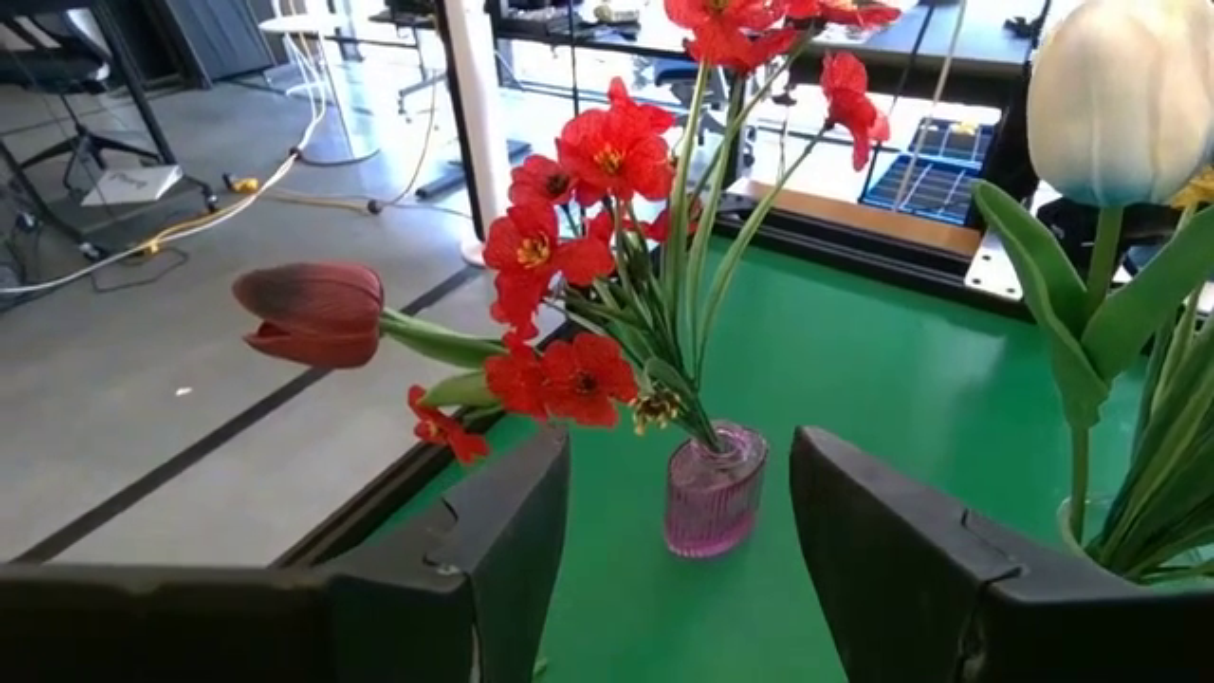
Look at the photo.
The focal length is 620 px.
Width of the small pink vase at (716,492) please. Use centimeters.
5.7 cm.

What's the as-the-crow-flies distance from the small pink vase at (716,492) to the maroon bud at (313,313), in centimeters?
23.4 cm.

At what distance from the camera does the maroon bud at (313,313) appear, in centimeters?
20.5 cm.

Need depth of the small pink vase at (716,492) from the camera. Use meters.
0.350 m.

